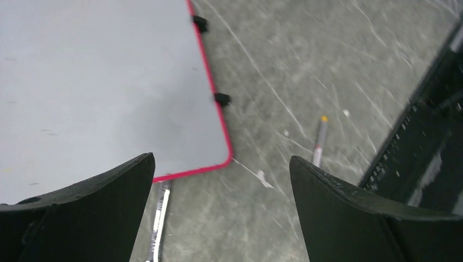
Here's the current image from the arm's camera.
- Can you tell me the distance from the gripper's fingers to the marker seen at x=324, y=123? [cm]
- Roughly 28.3 centimeters.
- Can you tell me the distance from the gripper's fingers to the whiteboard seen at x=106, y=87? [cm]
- Roughly 21.9 centimeters.
